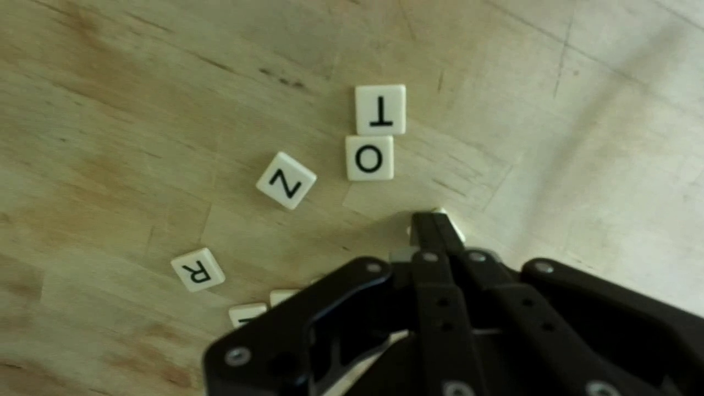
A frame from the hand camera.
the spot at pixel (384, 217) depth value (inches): 6.9
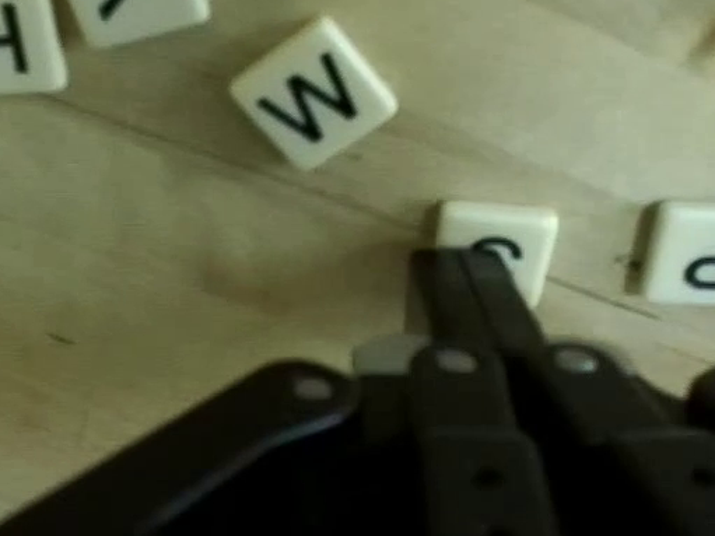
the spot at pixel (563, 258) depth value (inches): 7.0
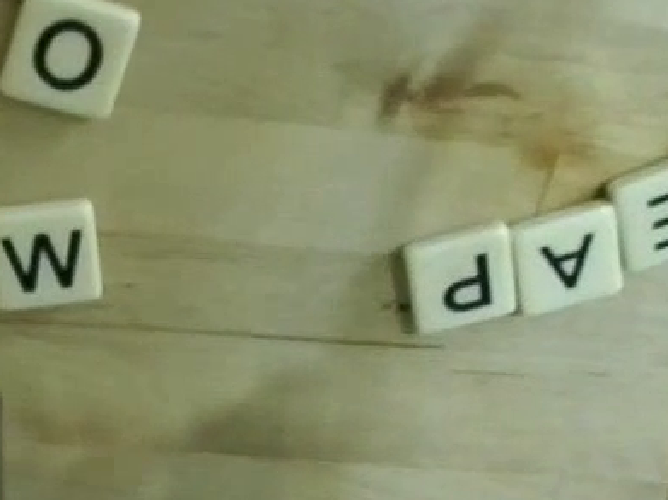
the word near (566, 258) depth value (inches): 9.3
